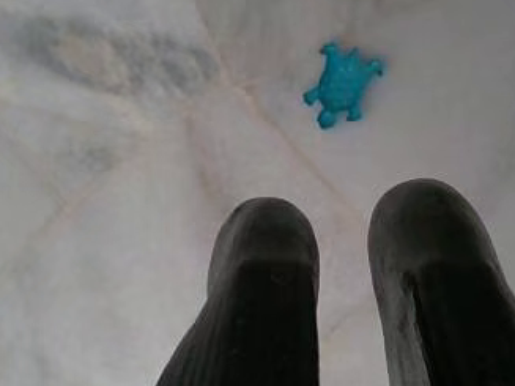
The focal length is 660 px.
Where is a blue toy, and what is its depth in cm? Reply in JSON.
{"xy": [344, 82], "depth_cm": 71.8}
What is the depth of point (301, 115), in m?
0.736
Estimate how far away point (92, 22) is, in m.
0.807
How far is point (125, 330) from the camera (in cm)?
77.0
